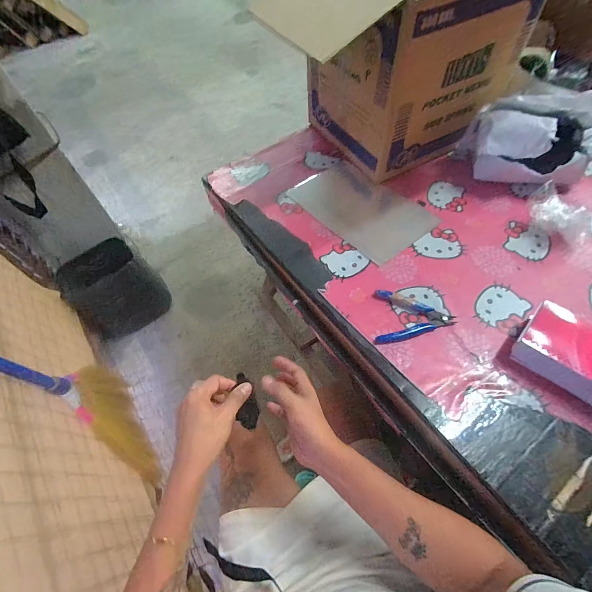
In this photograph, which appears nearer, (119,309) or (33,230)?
(33,230)

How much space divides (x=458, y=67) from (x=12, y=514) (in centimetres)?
102.9

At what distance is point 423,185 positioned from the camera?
2.197 ft

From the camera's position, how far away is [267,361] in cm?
140.9

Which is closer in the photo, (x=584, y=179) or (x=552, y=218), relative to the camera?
(x=552, y=218)

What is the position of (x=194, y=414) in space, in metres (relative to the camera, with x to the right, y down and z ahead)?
(-0.122, 0.142, 0.395)

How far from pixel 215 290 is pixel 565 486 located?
1.509 metres

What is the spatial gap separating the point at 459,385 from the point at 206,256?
1591mm

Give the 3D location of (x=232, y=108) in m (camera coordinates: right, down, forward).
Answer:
(-0.441, -1.311, 2.302)

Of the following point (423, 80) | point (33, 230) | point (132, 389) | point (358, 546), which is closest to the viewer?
point (358, 546)

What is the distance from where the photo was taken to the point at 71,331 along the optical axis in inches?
46.59

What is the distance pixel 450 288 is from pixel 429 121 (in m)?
0.327

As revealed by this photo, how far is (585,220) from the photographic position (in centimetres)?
53.3

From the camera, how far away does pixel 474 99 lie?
0.624 m

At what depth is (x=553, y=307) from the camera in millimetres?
455

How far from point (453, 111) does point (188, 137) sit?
1999 mm

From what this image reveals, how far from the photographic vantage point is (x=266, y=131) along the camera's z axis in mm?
2259

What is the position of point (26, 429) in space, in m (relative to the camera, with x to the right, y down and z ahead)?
(-0.557, 0.275, 0.682)

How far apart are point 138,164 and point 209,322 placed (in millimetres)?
1435

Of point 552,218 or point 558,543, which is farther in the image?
point 552,218

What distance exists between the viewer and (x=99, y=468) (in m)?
0.833

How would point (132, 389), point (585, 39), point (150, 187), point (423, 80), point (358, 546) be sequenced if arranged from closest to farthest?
point (358, 546), point (423, 80), point (585, 39), point (132, 389), point (150, 187)

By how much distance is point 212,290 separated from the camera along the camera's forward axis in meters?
1.684
